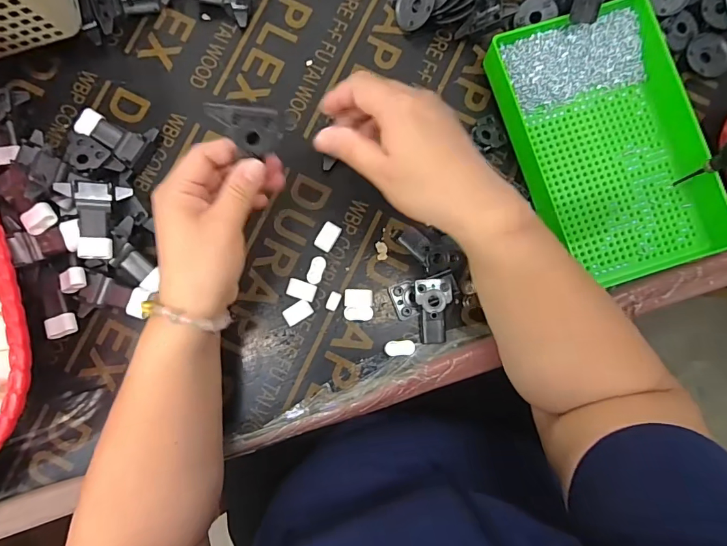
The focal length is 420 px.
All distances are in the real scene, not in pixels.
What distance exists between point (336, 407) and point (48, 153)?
33.2 cm

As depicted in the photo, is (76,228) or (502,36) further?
(502,36)

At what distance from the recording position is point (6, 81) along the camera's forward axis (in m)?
0.405

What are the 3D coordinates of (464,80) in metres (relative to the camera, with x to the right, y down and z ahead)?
(0.098, -0.189, 0.442)

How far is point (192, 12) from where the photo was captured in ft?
1.443

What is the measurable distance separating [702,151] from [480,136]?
0.188m

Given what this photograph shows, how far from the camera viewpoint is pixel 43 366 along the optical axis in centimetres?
36.6

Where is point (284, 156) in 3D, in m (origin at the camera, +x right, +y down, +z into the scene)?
(-0.079, -0.112, 0.417)

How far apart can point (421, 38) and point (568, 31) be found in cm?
13.4

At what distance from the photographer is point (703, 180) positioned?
40.8 centimetres

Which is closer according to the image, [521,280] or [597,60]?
[521,280]

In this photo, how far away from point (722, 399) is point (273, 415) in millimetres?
1308

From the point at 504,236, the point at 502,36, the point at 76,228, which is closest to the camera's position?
the point at 504,236

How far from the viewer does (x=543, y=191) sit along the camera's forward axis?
0.396 m

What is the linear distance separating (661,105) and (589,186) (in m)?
0.101

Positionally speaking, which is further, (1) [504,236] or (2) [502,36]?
(2) [502,36]

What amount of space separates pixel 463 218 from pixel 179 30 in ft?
1.153

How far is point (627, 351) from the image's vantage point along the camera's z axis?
0.337 meters

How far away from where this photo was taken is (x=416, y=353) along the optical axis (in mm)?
397

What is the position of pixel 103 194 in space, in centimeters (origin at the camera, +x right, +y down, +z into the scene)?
(-22.3, -6.7, 35.1)

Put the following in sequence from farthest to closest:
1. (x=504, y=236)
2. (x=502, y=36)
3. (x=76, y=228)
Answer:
(x=502, y=36) > (x=76, y=228) > (x=504, y=236)

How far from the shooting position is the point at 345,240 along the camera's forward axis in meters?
0.408

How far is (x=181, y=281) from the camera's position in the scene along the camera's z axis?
0.944 ft
